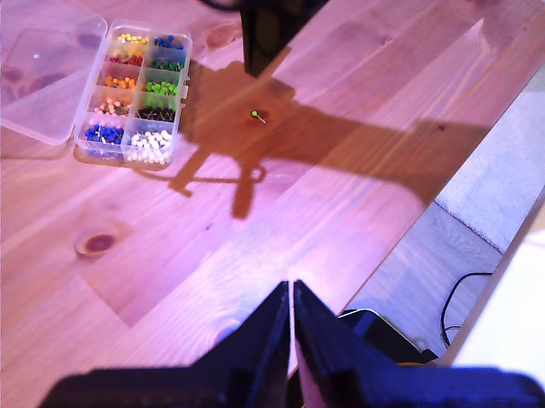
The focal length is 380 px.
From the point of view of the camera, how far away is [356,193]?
297mm

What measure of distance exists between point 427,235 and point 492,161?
460mm

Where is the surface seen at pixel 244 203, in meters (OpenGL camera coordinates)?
(-0.024, 0.004, -0.276)

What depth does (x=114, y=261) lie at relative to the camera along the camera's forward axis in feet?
0.79

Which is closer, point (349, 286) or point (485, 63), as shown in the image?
point (349, 286)

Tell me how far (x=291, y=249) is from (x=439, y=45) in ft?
0.97

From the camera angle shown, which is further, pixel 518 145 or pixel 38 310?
pixel 518 145

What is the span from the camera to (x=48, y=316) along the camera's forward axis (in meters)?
0.22

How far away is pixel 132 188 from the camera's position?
265 mm

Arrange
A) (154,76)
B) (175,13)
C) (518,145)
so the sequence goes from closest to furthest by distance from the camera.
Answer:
1. (154,76)
2. (175,13)
3. (518,145)

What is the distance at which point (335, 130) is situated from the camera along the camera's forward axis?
325mm

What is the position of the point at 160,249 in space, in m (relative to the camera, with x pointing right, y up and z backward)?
(-0.076, -0.026, -0.248)

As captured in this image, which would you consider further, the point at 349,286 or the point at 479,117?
the point at 479,117

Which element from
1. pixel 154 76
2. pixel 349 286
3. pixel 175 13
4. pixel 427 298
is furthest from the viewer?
pixel 427 298

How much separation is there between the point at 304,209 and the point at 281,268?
5.0 cm

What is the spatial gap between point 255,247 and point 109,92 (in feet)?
0.52

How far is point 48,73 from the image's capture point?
11.74 inches

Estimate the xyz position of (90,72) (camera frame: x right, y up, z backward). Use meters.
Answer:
(-0.140, 0.102, -0.289)

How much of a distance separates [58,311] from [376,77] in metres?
0.32

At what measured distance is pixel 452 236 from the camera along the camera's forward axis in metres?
1.27

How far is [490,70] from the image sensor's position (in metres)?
0.40

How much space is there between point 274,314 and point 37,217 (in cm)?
20.7

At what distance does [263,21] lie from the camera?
0.24 m
